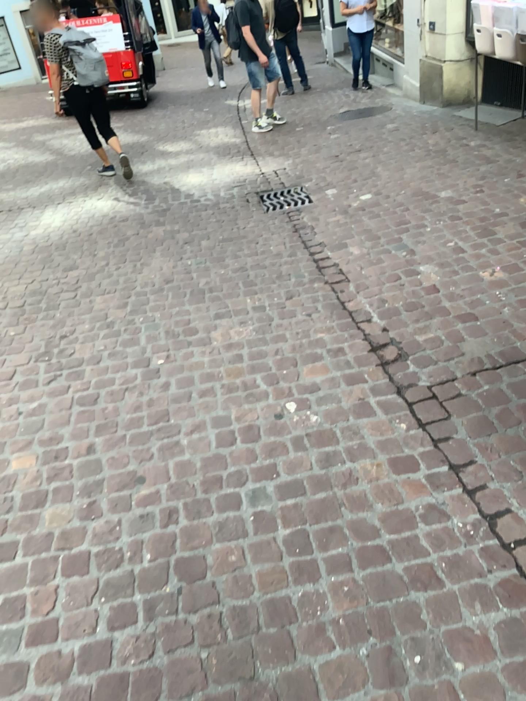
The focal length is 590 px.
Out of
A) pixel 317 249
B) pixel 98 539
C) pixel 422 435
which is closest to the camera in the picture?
pixel 98 539

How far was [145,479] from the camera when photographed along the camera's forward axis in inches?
80.7

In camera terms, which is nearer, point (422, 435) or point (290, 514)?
point (290, 514)

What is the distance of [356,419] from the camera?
86.5 inches

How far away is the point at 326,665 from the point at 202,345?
1.61 m

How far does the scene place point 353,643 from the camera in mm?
1469

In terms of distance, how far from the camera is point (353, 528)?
1.77m

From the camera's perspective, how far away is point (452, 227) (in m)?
3.48

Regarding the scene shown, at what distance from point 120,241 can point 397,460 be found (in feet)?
9.03

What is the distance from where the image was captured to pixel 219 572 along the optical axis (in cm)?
169

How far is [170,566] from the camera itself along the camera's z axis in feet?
5.65

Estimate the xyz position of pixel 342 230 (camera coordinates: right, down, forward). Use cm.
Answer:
(52, -72, 376)

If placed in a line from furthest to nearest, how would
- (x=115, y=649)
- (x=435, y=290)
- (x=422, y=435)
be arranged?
(x=435, y=290) > (x=422, y=435) > (x=115, y=649)

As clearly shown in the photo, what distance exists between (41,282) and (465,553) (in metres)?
2.93

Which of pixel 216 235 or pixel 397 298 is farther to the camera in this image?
pixel 216 235

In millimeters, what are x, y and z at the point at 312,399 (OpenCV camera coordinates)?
(201, 226, 2324)

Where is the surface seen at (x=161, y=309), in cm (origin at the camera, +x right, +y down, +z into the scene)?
(-53, -18, 312)

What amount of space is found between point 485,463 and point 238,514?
0.82 meters

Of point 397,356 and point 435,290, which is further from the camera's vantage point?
point 435,290

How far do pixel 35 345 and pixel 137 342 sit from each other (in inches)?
21.0

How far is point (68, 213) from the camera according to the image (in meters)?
4.80

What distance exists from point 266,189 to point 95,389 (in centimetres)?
268

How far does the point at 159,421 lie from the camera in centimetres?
231
